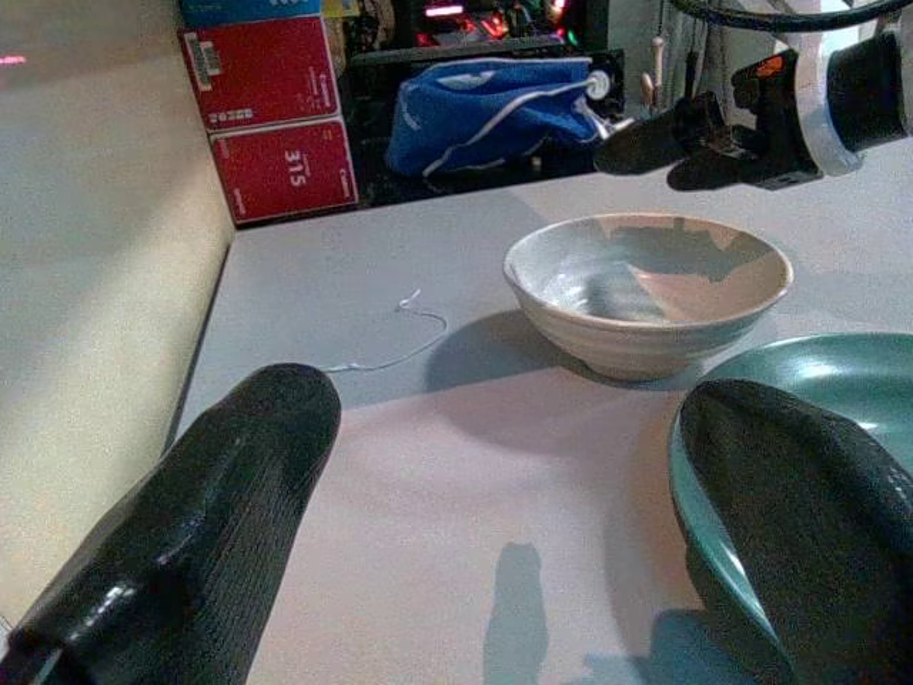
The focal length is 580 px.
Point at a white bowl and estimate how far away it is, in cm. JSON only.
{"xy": [638, 293], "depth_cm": 39.3}
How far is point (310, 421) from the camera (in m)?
0.086
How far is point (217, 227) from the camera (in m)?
0.608
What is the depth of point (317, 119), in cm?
67.3
